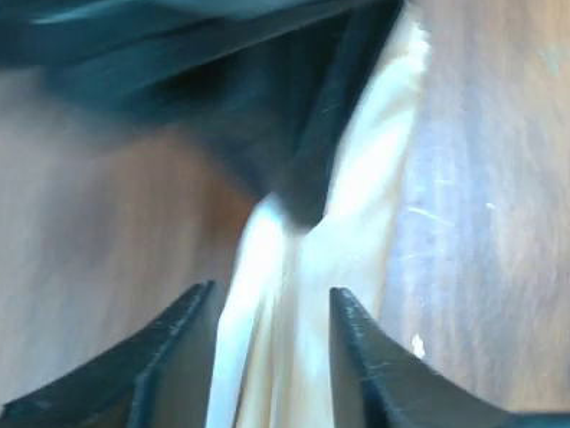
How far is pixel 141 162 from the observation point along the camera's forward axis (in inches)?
8.91

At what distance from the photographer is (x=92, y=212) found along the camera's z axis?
223 millimetres

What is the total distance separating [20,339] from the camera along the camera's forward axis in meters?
0.216

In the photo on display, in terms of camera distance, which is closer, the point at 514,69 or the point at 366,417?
the point at 366,417

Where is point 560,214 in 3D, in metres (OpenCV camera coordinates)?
(0.120, 0.000, 0.239)

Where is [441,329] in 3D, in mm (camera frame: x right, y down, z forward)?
(64, 47, 229)

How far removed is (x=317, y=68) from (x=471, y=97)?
129mm

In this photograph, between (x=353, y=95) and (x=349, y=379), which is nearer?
(x=349, y=379)

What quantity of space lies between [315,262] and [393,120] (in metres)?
0.069

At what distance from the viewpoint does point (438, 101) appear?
0.239 m

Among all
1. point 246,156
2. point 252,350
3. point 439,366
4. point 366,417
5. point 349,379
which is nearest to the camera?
point 366,417

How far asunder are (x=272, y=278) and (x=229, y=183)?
4.5 cm

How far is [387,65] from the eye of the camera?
0.768 feet

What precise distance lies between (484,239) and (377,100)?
0.074 m

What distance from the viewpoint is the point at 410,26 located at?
24.2cm

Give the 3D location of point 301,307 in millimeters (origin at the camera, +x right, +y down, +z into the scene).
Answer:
(6, 36, 214)

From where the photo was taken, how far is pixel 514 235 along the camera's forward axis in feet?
0.774

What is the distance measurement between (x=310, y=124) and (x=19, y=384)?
153 mm

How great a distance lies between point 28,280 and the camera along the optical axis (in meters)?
0.218

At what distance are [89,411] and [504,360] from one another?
0.653 feet

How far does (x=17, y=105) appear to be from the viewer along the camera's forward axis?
0.737ft

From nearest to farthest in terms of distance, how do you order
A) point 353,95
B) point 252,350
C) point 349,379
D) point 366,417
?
point 366,417 → point 349,379 → point 353,95 → point 252,350
